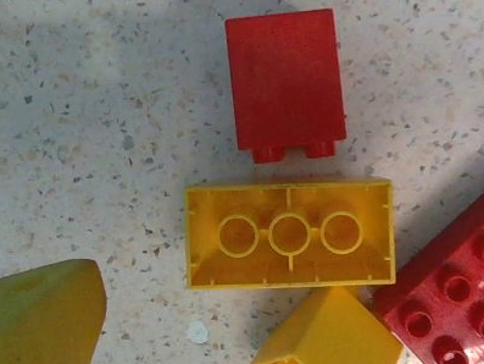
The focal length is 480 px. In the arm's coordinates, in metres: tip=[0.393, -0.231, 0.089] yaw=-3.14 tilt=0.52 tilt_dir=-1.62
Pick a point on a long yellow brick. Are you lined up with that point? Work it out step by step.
Long yellow brick: at (289, 235)
Going straight down, the gripper lands at: (300, 233)
Error right in the image ≈ -0.003 m
Error up in the image ≈ -0.001 m
Image right, in the arm's axes = (cos(yaw), sin(yaw)) = (cos(-3.14), sin(-3.14)) = (-1.000, -0.002)
Image up, in the arm's axes = (-sin(yaw), cos(yaw)) = (0.002, -1.000)
Move = error right × image right + error up × image up = -0.003 × (-1.000, -0.002) + (-0.001) × (0.002, -1.000) = (0.003, 0.001) m
New position = tip + move = (0.393, -0.231) + (0.003, 0.001) = (0.396, -0.230) m
Length of the move = √(0.003² + 0.001²) = 0.003 m
Lined up (within 0.02 m)? 0.003 < 0.02, so yes
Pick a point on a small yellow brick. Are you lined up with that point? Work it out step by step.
Small yellow brick: at (328, 352)
Going straight down, the gripper lands at: (300, 233)
Error right in the image ≈ 0.009 m
Error up in the image ≈ -0.035 m
Image right, in the arm's axes = (cos(yaw), sin(yaw)) = (cos(-3.14), sin(-3.14)) = (-1.000, -0.002)
Image up, in the arm's axes = (-sin(yaw), cos(yaw)) = (0.002, -1.000)
Move = error right × image right + error up × image up = 0.009 × (-1.000, -0.002) + (-0.035) × (0.002, -1.000) = (-0.009, 0.035) m
New position = tip + move = (0.393, -0.231) + (-0.009, 0.035) = (0.384, -0.196) m
Length of the move = √((-0.009)² + 0.035²) = 0.036 m
Lined up (within 0.02 m)? 0.036 ≥ 0.02, so no
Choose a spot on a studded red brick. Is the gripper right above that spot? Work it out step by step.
Studded red brick: at (480, 279)
Going straight down, the gripper lands at: (300, 233)
Error right in the image ≈ 0.057 m
Error up in the image ≈ -0.015 m
Image right, in the arm's axes = (cos(yaw), sin(yaw)) = (cos(-3.14), sin(-3.14)) = (-1.000, -0.002)
Image up, in the arm's axes = (-sin(yaw), cos(yaw)) = (0.002, -1.000)
Move = error right × image right + error up × image up = 0.057 × (-1.000, -0.002) + (-0.015) × (0.002, -1.000) = (-0.057, 0.015) m
New position = tip + move = (0.393, -0.231) + (-0.057, 0.015) = (0.336, -0.216) m
Length of the move = √((-0.057)² + 0.015²) = 0.059 m
Lined up (within 0.02 m)? 0.059 ≥ 0.02, so no
